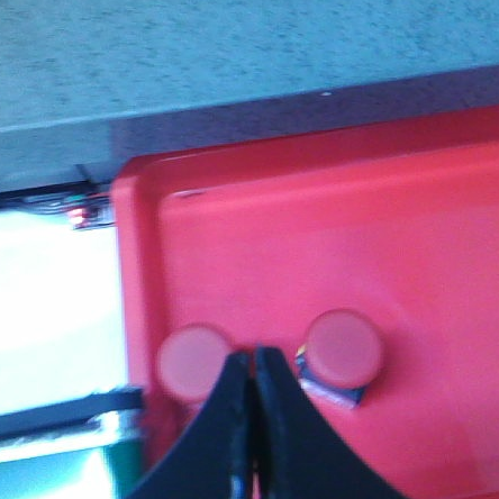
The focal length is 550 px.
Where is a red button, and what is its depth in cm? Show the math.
Position in the image: (344, 346)
Opposite edges: (343, 309), (343, 387)
Span in pixels = 387 - 309 = 78 px
True span ≈ 3.6 cm
Depth = focal length * true span / span in pixels = 550 * 3.6 / 78 = 25.4 cm
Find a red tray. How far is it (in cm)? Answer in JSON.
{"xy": [456, 227], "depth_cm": 36.4}
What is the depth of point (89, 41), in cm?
32.0
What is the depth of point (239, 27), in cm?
31.9
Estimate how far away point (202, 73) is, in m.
0.31
